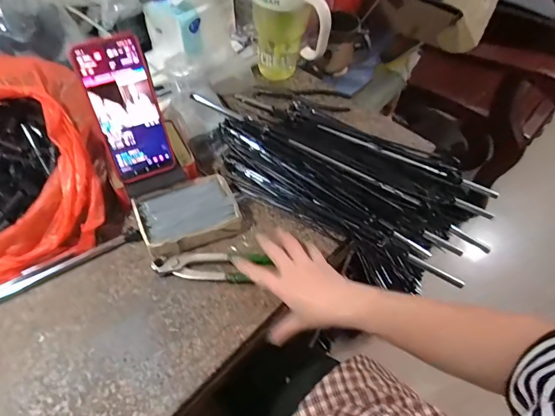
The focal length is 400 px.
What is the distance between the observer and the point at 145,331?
1.494 feet

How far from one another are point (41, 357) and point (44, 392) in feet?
0.13

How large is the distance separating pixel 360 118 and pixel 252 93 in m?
0.20

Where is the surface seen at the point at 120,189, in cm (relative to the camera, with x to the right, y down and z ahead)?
(-21.0, -2.5, 52.2)

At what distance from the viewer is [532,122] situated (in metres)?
1.50

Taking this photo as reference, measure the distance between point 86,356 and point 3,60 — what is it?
1.323 feet

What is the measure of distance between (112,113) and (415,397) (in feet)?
1.83

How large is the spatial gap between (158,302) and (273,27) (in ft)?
1.64

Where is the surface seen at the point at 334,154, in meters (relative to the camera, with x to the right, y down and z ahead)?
(0.080, -0.076, 0.573)

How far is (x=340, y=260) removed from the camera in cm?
55.8

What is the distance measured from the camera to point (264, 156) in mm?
588

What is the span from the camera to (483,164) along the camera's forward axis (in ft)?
5.09

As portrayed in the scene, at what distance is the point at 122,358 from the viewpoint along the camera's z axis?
1.422ft

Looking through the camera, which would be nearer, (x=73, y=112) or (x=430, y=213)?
(x=73, y=112)

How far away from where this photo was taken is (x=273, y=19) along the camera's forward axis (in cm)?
68.1

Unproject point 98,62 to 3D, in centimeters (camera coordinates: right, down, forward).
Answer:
(-20.4, -16.4, 45.1)

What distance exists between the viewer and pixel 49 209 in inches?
18.20

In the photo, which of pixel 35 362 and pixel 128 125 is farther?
pixel 128 125

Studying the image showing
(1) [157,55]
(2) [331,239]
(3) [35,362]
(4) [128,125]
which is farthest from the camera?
(1) [157,55]

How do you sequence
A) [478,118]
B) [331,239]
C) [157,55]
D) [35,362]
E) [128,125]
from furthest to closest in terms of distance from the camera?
[478,118] > [157,55] > [331,239] > [128,125] > [35,362]

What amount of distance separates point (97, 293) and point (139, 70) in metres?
0.28

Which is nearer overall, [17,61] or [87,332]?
[87,332]

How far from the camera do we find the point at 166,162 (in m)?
0.53
